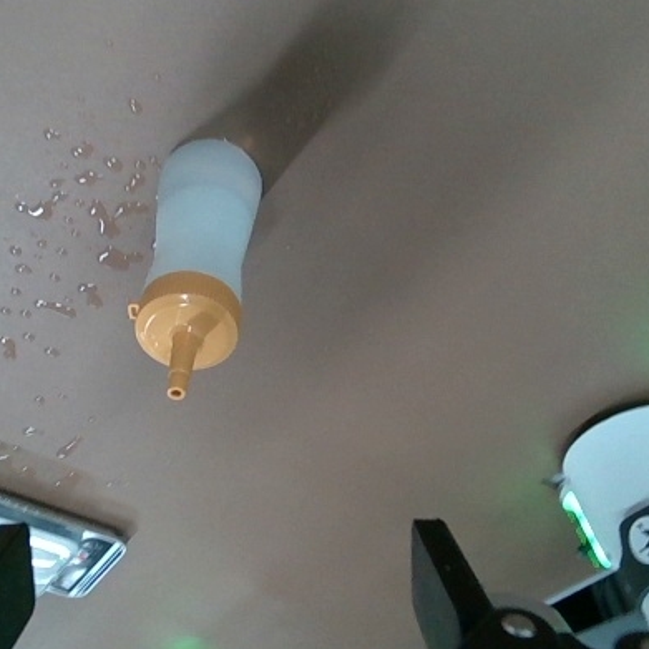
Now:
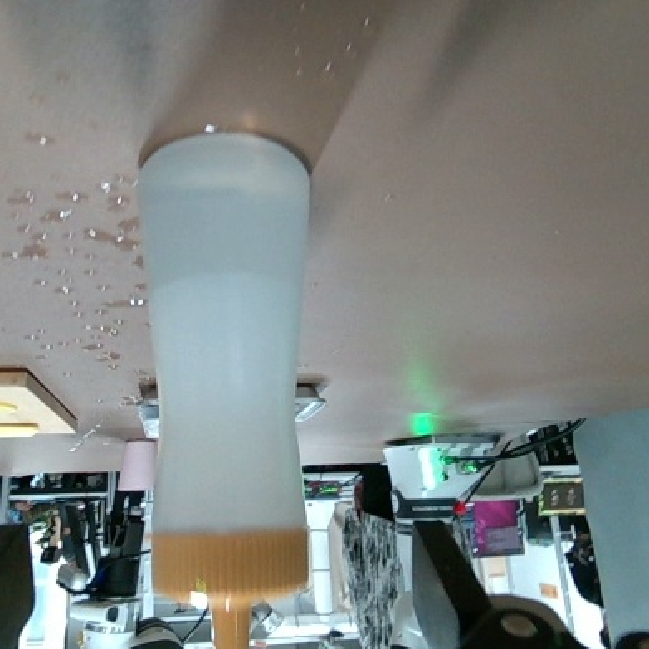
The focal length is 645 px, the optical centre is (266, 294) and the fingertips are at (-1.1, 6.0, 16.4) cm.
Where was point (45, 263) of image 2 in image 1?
[37, 225]
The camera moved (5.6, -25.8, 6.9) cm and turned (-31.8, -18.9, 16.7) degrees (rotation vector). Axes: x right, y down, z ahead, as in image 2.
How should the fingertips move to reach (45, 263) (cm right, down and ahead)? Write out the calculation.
Match in image 1: (37, 225)
Lens distortion: small
Corrected for the turn = (37, 225) rotated by (31.8, 18.9, -16.7) degrees = (168, -128)
Disparity in y = -128 − 263 = -391 px
Pixels from centre = -128 − 294 = -422 px
Depth = (focal length × move down − pixels from centre × move ahead) / disparity = (645 × (-25.8) − (-422) × 6.9) / (-391) = (-16641 − (-2911.8)) / (-391) = -13729.2 / (-391) = 35.1 cm
Right of the camera = (x − centre x) × depth / focal length = (45 − 266) × 35.1 / 645 = -12.0 cm
Down from the camera = (y − centre y) × depth / focal length = (263 − 294) × 35.1 / 645 = -1.7 cm
Offset = (right, down, depth) − fingertips = (-12.0, -1.7, 35.1) − (-1.1, 6.0, 16.4) = (-10.9, -7.7, 18.7) cm
Between the fingers? no
